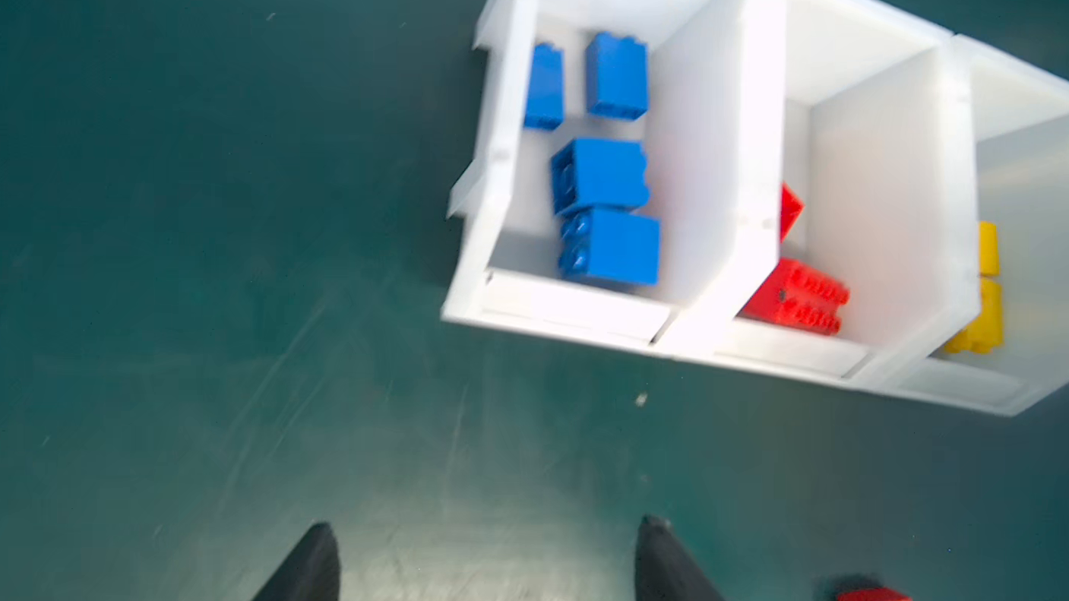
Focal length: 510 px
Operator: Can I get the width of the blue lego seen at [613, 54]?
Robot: roughly 3.6 cm
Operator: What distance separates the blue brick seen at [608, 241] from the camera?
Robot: roughly 24.9 cm
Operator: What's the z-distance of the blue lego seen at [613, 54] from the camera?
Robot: roughly 28.6 cm
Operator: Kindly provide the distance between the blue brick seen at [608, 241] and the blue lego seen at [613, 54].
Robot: roughly 10.4 cm
